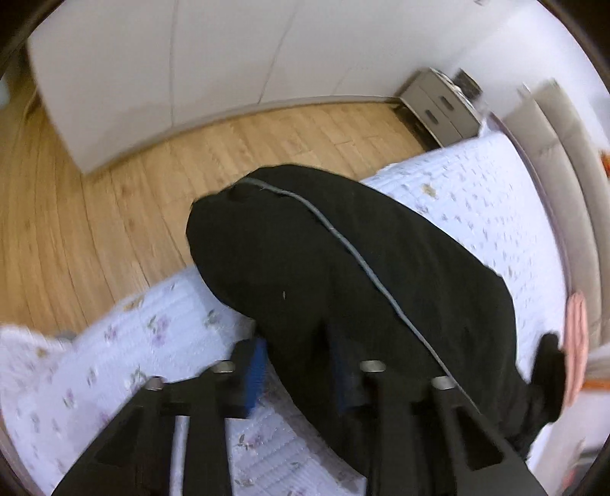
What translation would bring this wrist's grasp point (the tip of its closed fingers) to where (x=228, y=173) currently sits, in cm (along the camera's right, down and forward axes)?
(-25.5, -33.8, 64.5)

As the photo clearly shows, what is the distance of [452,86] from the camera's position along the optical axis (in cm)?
89.7

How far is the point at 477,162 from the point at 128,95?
0.893 m

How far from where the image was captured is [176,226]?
2.202 ft

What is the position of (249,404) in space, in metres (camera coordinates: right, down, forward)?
(-0.016, 0.046, 0.064)

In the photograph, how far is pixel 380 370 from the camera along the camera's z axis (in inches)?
2.75

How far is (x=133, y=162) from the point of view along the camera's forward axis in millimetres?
657

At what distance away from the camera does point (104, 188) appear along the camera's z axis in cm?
59.6

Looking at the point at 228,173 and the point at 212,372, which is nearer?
the point at 212,372

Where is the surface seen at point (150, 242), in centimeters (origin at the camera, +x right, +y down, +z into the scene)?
(-46.6, -5.3, 63.0)

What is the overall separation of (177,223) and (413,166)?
0.689 meters

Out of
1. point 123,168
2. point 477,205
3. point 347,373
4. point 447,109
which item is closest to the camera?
point 347,373

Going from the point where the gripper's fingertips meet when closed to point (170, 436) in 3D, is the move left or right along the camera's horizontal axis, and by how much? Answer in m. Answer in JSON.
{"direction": "left", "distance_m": 0.039}

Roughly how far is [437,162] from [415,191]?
7.2 centimetres

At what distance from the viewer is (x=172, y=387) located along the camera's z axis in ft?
0.203

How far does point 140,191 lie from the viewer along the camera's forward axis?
64.9 centimetres

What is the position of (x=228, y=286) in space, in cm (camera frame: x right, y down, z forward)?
(-3.5, 1.4, 11.4)

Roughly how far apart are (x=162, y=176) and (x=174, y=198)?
108 mm

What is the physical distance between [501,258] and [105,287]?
0.921 m

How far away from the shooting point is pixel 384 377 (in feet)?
0.217

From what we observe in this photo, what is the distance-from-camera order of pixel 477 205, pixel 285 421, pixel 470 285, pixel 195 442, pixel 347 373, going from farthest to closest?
pixel 477 205, pixel 470 285, pixel 285 421, pixel 347 373, pixel 195 442

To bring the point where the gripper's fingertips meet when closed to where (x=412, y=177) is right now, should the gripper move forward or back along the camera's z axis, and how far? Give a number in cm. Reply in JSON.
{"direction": "forward", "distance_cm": 6.7}

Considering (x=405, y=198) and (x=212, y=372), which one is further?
(x=405, y=198)

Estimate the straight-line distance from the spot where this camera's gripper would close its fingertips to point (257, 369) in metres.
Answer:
0.050

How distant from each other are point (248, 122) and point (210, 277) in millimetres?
967

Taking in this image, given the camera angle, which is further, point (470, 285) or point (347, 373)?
point (470, 285)

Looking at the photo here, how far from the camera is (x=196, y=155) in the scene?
0.750m
